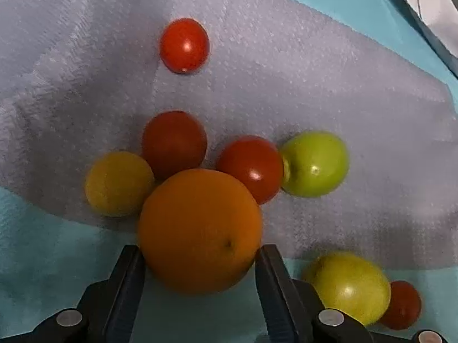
The lone red tomato at (184, 45) is roughly 2.6 centimeters across.
Between the yellow tomato at (118, 182) and the lone red tomato at (184, 45), the lens is nearest to the yellow tomato.
The green tomato at (315, 163) sits 15.4 centimeters from the camera.
